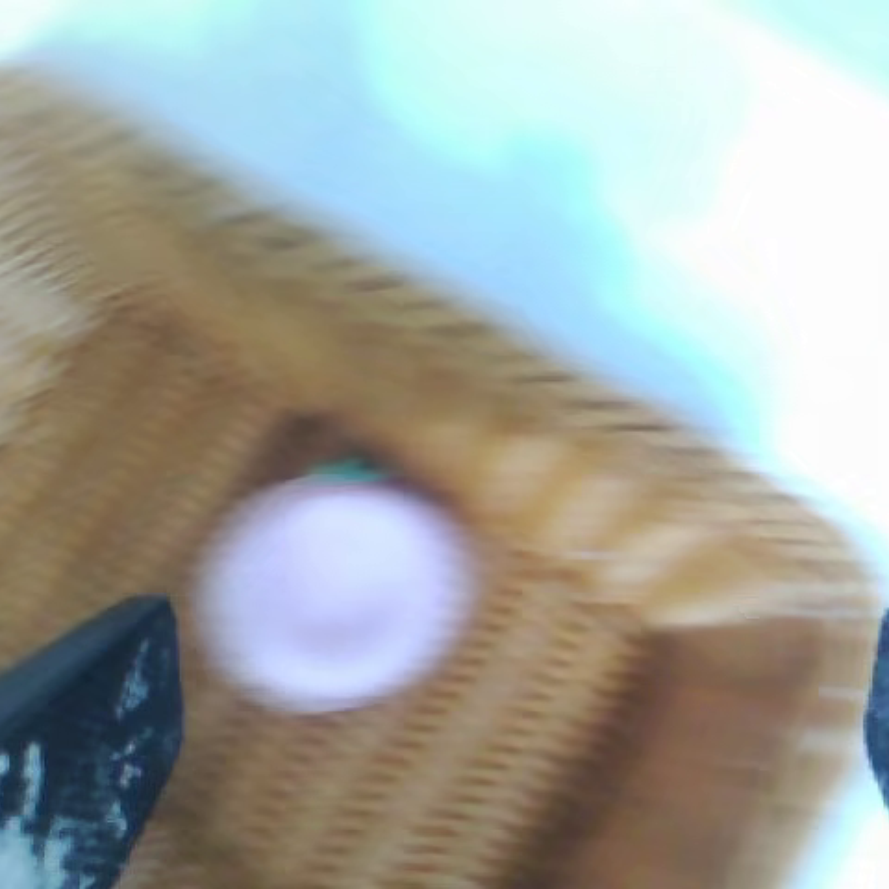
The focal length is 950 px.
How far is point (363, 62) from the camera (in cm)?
28.8
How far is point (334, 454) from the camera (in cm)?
26.9
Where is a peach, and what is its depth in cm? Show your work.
Position in the image: (336, 589)
Endpoints: (251, 694), (416, 493)
Size in the image = √((416 - 251)² + (694 - 493)²) = 260 px
True size ≈ 6.9 cm
Depth = focal length × true size / size in the image = 950 × 6.9 / 260 = 25.2 cm
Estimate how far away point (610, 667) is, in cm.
25.9
